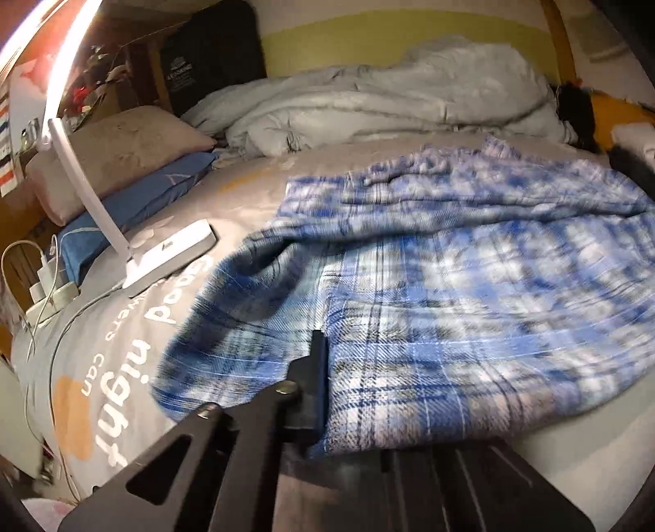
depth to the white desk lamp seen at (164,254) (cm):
24.8
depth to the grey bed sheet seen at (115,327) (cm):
18.0
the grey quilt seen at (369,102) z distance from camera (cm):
53.5
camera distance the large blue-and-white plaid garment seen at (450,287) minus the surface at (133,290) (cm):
-7.3
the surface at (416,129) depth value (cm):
55.9
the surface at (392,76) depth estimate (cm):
56.4
